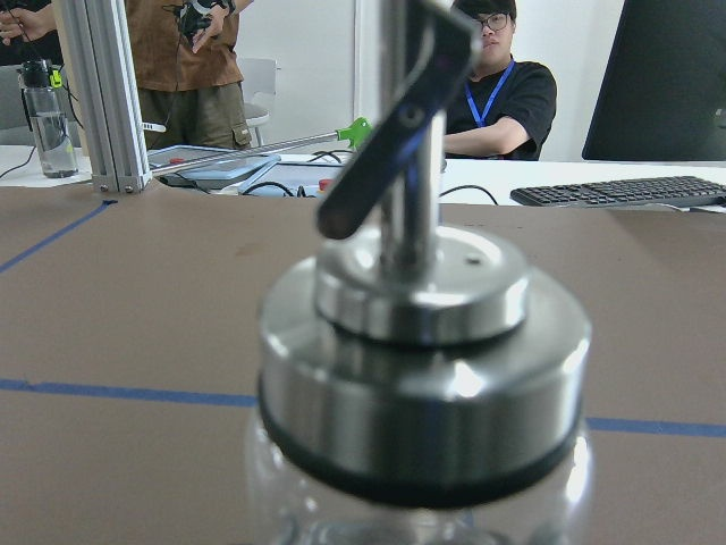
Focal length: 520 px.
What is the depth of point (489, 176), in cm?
116.8
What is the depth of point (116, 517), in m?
0.239
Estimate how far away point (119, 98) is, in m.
0.615
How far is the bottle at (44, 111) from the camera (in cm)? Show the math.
True span: about 23.2 cm
Endpoints: (33, 61), (60, 176)
Span in the image = sqrt((60 - 33)^2 + (176 - 61)^2) = 118 px
Depth = focal length * true span / span in the image = 520 * 23.2 / 118 = 102.2 cm
